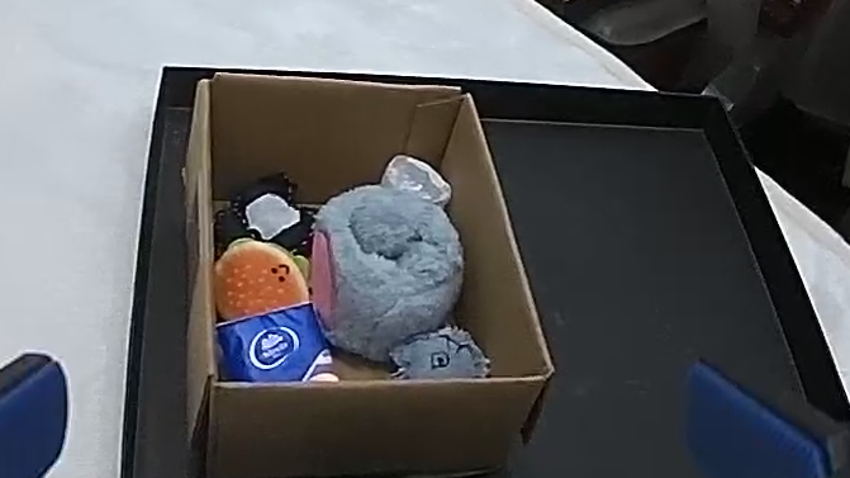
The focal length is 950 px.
- What's the z-distance of the black tray at x=654, y=250 from the camera? A rough figure will do. Tell me briefly.
- Roughly 607 millimeters from the viewpoint.
- Quick check: the cardboard box at x=329, y=135 wider than 300 millimeters? True or false?
- False
- The blue plush at x=386, y=250 is how far from the camera? A rough figure will do. Tell me briefly.
- About 487 millimeters from the camera.
- Give the depth of the blue tissue pack at x=280, y=346 relative to the camera. A rough figure will do. Tell me briefly.
- About 457 millimeters.
- Depth reading at the cardboard box at x=329, y=135? A rough figure will do. Tell me briefly.
- It's 551 millimeters away.
